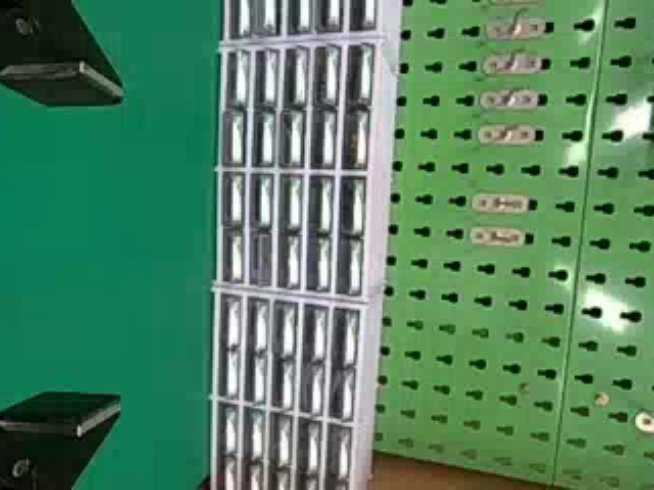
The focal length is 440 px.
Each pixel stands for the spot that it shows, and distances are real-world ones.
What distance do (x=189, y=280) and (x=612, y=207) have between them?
1.943 feet

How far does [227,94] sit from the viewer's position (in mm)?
599

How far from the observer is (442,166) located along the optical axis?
67.4cm

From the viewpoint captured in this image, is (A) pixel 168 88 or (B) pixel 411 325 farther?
(B) pixel 411 325

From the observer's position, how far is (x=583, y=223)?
2.047ft

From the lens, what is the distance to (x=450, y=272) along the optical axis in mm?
681

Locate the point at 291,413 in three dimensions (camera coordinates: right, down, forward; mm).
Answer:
(-49, 232, 603)

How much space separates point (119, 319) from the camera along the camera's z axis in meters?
0.479

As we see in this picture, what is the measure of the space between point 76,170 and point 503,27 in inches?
23.24

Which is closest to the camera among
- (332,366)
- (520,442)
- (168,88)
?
(168,88)

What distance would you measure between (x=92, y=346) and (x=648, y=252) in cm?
70.7

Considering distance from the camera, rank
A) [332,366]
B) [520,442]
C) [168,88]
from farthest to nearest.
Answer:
[520,442], [332,366], [168,88]

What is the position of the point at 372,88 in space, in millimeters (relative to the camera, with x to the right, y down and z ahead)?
(57, -193, 546)

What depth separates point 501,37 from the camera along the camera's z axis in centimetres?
63.5

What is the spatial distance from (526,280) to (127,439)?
0.571 m

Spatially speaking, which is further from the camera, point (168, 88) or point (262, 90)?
point (262, 90)

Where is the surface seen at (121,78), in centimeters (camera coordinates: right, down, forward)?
(-21.2, -17.2, 45.3)

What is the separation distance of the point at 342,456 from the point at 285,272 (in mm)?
260

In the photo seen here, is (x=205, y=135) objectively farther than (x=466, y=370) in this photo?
No

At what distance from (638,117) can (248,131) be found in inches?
20.80

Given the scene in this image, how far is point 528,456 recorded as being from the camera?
0.670 metres

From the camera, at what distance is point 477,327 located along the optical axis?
0.677 m

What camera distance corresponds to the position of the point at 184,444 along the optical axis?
0.596 meters
